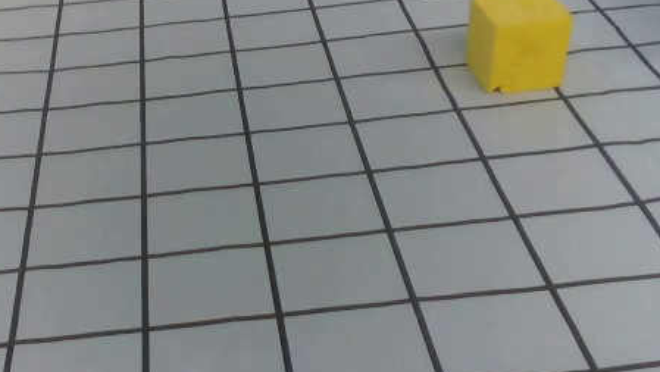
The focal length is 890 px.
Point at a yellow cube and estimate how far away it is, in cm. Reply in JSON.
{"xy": [518, 27], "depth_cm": 40.7}
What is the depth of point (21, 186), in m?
0.400
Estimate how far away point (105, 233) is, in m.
0.369
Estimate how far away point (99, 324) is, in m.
0.327
